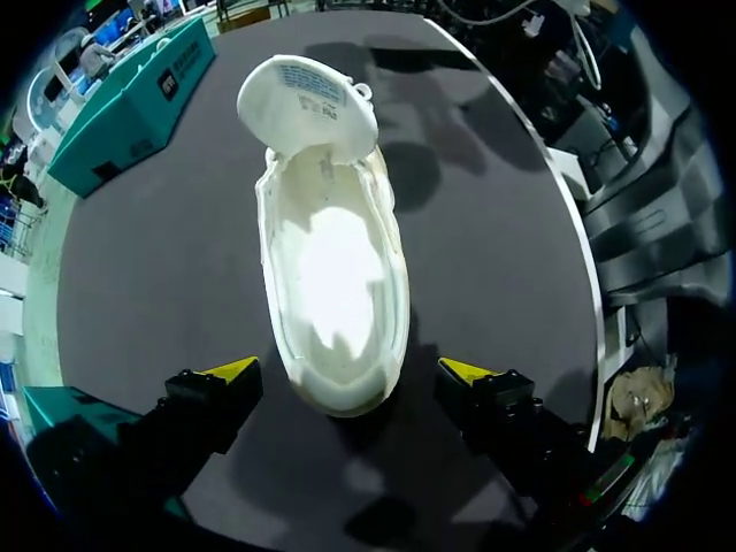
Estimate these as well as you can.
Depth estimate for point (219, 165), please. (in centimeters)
Approx. 24.7 cm
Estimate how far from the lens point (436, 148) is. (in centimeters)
Approx. 26.2 cm
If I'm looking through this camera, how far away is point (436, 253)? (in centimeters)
Approx. 23.0 cm
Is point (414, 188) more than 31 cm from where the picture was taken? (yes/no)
No
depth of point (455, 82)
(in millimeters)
Approx. 312 mm
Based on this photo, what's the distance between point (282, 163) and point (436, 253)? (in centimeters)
Approx. 16.4 cm
